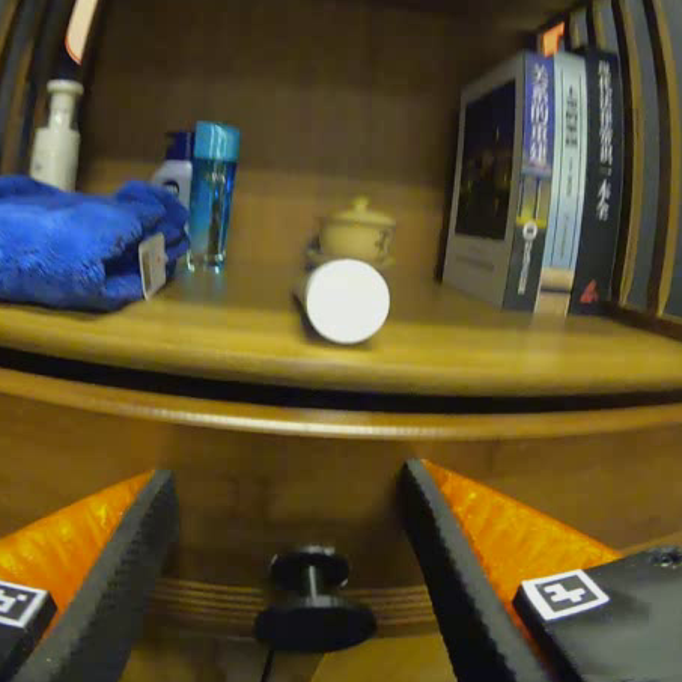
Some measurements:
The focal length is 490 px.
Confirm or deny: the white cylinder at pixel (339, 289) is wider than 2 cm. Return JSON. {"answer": true}
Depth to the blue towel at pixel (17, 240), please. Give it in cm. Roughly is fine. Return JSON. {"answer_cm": 21}
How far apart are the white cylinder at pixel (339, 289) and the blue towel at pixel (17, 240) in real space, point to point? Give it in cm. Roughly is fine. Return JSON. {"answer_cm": 15}
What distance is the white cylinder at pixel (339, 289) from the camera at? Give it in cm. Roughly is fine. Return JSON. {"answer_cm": 22}
